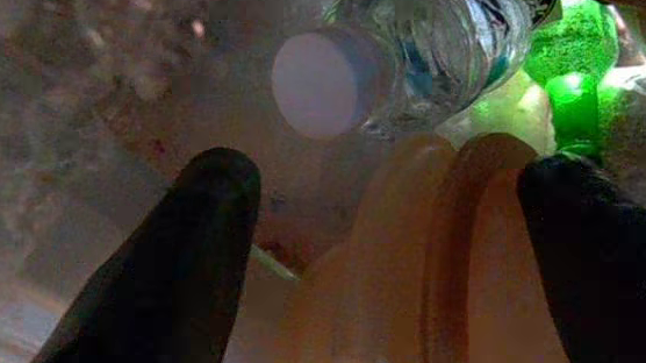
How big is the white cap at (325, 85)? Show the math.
True size ≈ 3.1 cm
Edge pixels: (319, 137), (334, 25)
Size in the image = sqrt((334 - 319)^2 + (137 - 25)^2) = 113 px
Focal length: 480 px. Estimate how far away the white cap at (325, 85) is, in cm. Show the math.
Distance from the camera = focal length * true size / size in the image = 480 * 3.1 / 113 = 13.2 cm
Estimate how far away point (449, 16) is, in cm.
16.3
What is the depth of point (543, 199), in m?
0.087
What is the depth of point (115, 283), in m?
0.061
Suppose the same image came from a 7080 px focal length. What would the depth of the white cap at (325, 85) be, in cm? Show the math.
Distance from the camera = focal length * true size / size in the image = 7080 * 3.1 / 113 = 194.2 cm
